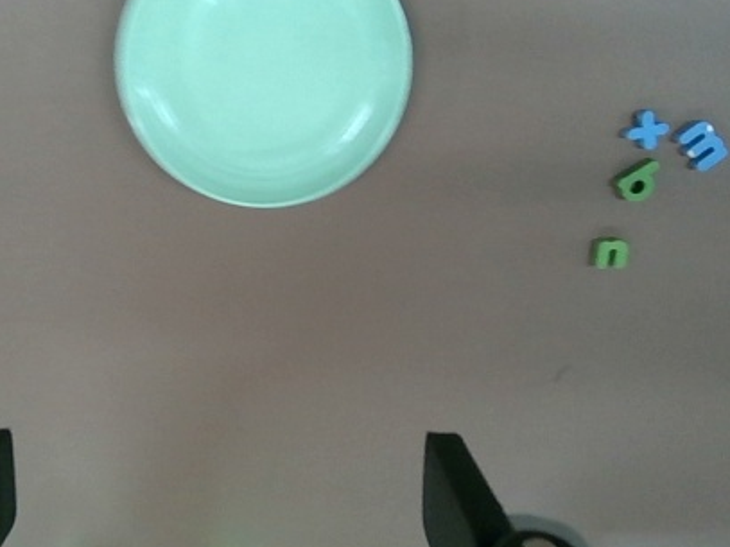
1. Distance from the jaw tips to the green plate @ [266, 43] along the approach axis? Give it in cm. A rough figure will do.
35
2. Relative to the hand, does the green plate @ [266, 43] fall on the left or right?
right
